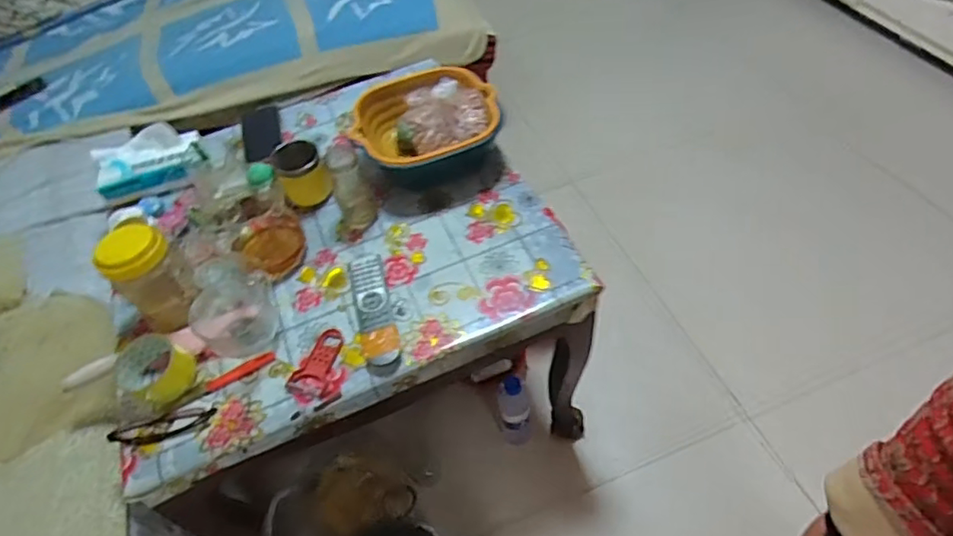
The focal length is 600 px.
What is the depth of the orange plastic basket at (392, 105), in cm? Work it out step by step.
Edge pixels: (349, 138), (496, 92)
True size: about 26.9 cm
Size in pixels = sqrt((496 - 349)^2 + (138 - 92)^2) = 154 px
Depth = focal length * true size / size in pixels = 600 * 26.9 / 154 = 104.8 cm
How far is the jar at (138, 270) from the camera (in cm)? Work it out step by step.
Edge pixels: (105, 235), (187, 324)
True size: about 17.5 cm
Size in pixels = sqrt((187 - 105)^2 + (324 - 235)^2) = 121 px
Depth = focal length * true size / size in pixels = 600 * 17.5 / 121 = 86.8 cm
